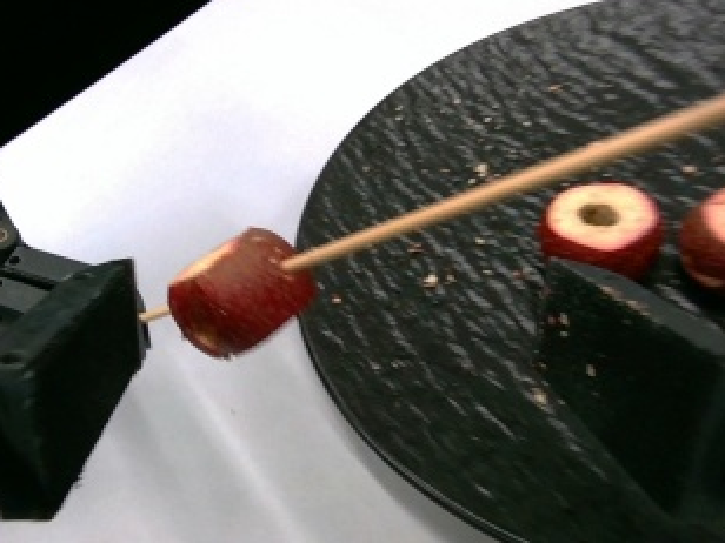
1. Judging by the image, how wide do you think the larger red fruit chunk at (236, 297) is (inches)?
0.9 in
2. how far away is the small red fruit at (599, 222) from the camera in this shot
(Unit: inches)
5.7 in
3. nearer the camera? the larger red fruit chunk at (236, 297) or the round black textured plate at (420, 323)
the larger red fruit chunk
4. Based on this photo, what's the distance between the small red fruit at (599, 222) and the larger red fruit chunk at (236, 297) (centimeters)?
11.1 cm
